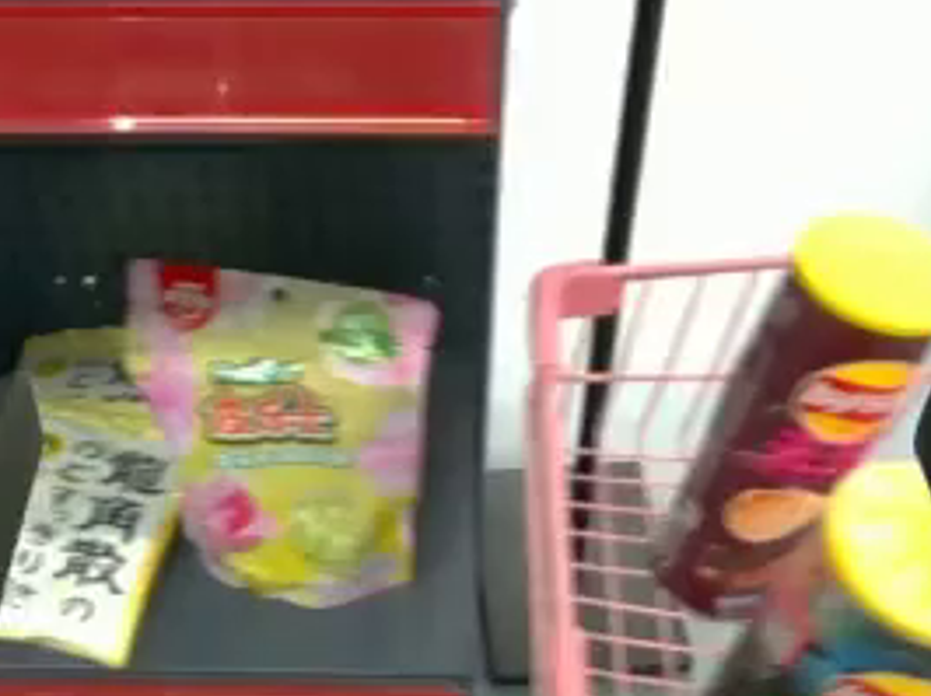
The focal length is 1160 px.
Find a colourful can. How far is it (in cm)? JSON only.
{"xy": [873, 295], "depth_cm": 44.1}
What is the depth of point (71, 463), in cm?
74.0
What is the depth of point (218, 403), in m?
0.63
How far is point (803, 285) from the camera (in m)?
0.45
